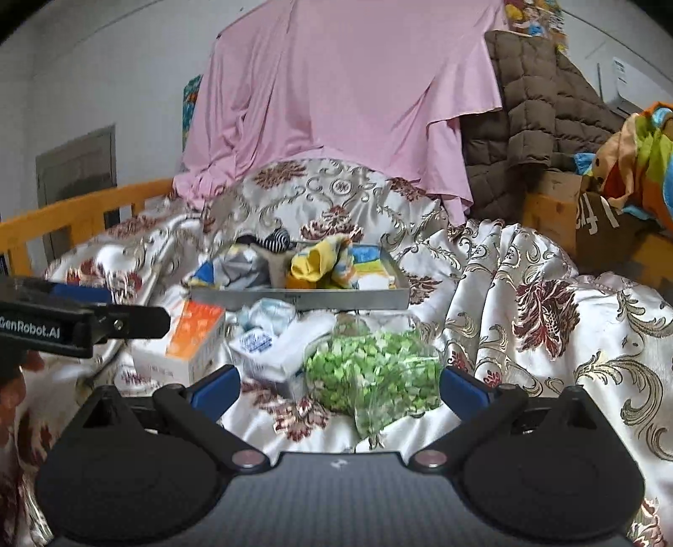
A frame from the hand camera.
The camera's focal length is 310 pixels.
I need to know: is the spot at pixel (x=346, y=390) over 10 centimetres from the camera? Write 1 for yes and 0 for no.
1

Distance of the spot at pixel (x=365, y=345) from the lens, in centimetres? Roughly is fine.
33 centimetres or so.

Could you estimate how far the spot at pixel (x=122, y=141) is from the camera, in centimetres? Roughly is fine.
Depth: 122 centimetres.

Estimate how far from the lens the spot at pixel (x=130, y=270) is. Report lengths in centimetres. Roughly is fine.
It's about 43 centimetres away.

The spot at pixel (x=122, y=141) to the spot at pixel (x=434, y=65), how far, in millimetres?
About 1554 millimetres apart.

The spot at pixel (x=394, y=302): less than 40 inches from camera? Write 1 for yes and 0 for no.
1

